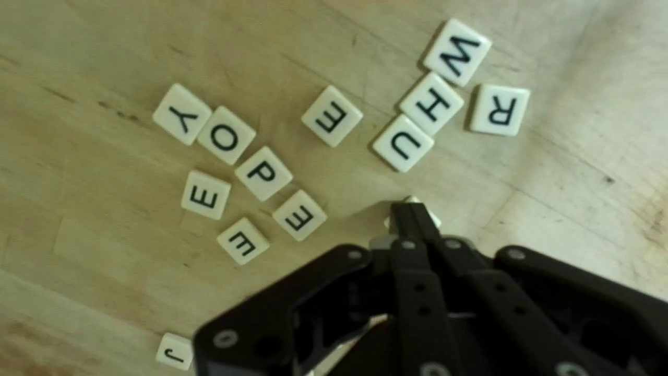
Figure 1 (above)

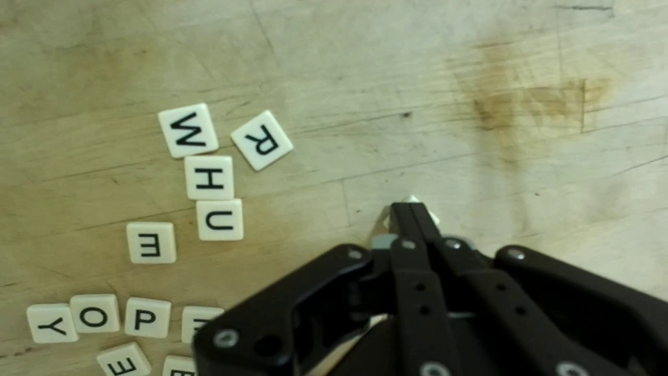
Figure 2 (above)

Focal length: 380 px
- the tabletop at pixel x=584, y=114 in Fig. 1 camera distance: 15.4 cm.
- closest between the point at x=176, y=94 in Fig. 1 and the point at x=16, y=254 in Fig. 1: The point at x=176, y=94 in Fig. 1.
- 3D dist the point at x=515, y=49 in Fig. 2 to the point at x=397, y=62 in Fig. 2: 4.8 cm.
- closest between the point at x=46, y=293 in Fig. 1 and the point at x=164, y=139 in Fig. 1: The point at x=164, y=139 in Fig. 1.
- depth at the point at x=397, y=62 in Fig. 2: 15.3 cm.
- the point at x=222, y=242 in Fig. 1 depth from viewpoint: 18.0 cm.
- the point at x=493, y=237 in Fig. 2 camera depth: 18.3 cm.
